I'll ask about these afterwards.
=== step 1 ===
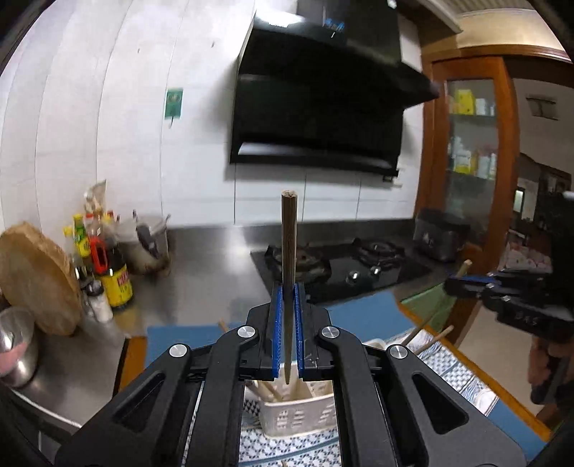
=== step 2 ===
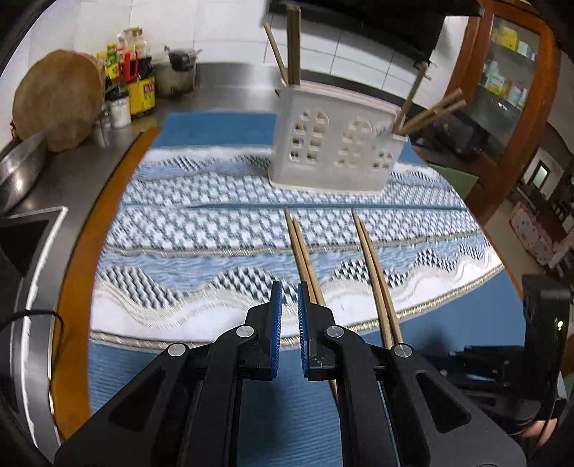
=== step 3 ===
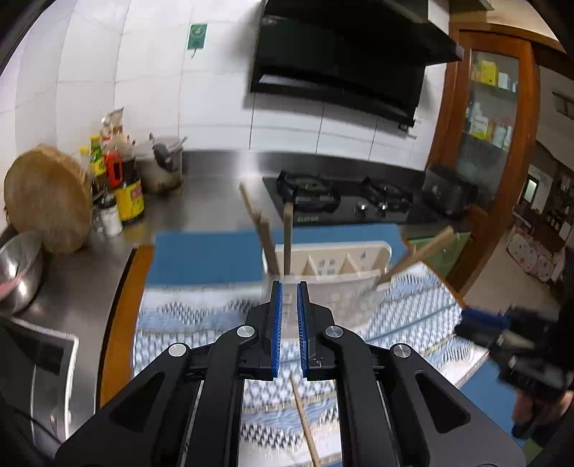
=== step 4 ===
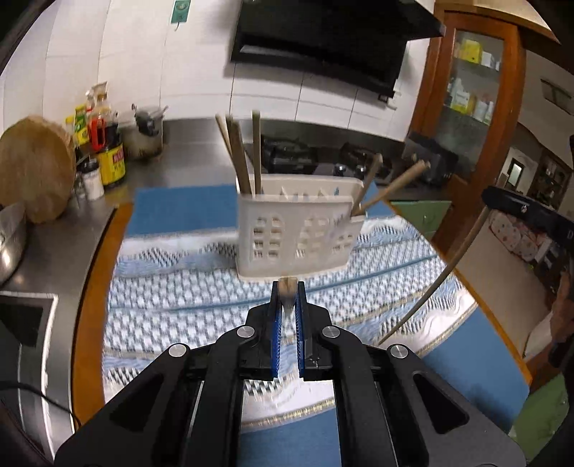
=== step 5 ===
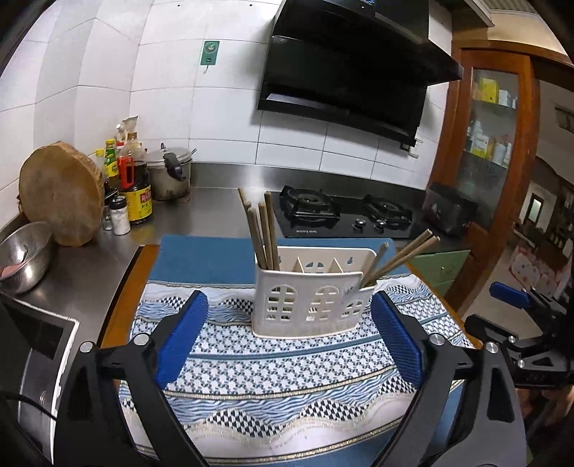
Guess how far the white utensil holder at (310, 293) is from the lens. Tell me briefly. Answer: Maybe 29.5 centimeters.
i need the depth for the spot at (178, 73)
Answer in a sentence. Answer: I'd say 70.4 centimeters.
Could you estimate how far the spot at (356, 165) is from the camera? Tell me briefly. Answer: 113.7 centimeters or so.
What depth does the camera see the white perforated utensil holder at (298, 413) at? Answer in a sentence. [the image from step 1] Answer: It's roughly 21.0 centimeters from the lens.
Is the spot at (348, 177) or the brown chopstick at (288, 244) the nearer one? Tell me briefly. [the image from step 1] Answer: the brown chopstick at (288, 244)
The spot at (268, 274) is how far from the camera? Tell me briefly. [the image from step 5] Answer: About 27.3 centimeters.
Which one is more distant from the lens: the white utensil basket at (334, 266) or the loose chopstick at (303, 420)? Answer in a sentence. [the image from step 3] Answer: The white utensil basket is further away.
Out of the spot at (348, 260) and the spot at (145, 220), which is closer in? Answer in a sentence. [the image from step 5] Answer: The closer one is the spot at (348, 260).
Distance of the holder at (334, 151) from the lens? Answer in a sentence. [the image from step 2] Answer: It's 27.1 centimeters away.
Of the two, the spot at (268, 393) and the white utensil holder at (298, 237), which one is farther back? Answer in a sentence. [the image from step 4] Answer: That would be the white utensil holder at (298, 237).
